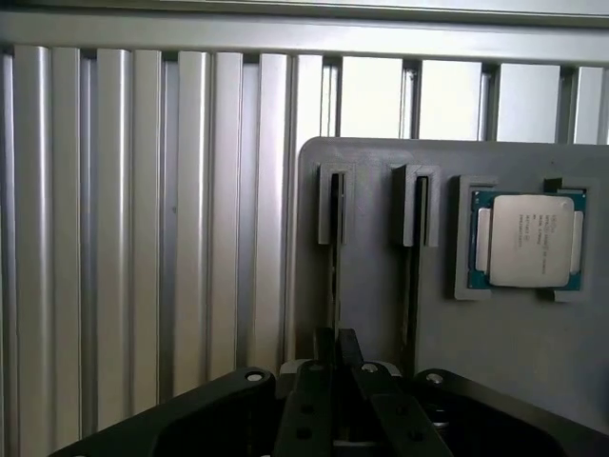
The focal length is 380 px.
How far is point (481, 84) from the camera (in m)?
0.19
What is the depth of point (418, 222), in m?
0.16
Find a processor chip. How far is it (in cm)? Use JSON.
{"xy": [531, 238], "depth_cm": 16.8}
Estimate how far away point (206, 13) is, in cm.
18.5
